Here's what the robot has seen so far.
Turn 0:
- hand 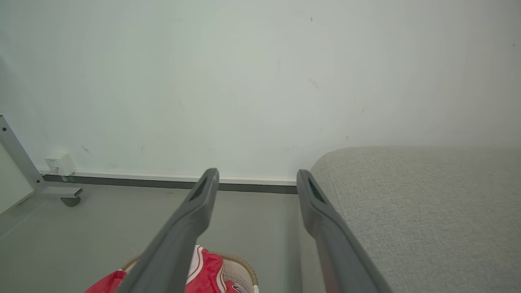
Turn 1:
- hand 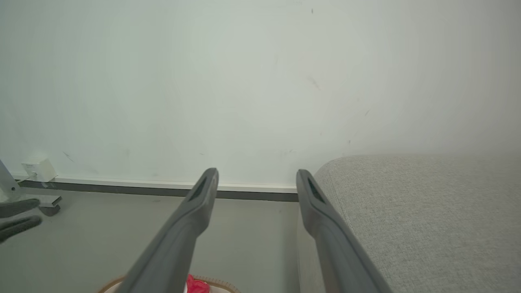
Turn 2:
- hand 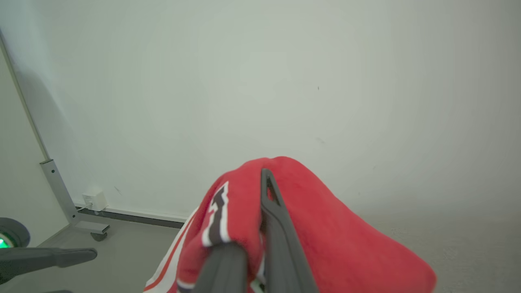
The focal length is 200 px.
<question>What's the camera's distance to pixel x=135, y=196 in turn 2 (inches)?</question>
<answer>35.8</answer>
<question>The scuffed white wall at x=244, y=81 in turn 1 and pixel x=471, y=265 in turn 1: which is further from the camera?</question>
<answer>scuffed white wall at x=244, y=81 in turn 1</answer>
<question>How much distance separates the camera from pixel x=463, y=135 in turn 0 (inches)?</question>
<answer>24.4</answer>
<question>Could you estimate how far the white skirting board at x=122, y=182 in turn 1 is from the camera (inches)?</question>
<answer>30.7</answer>
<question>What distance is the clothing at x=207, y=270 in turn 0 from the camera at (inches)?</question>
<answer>16.3</answer>
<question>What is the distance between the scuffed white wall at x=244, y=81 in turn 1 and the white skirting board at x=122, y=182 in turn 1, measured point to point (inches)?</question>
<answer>25.0</answer>
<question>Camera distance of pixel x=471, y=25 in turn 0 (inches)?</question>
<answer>18.3</answer>
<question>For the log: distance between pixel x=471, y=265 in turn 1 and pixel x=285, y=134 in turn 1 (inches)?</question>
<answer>19.7</answer>
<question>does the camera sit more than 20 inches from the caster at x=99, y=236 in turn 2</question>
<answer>yes</answer>
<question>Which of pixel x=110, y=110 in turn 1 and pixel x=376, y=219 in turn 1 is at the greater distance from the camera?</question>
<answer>pixel x=110, y=110 in turn 1</answer>
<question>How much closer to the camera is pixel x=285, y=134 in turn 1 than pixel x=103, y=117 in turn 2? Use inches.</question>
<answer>5.9</answer>
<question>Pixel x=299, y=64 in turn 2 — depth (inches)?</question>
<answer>21.3</answer>
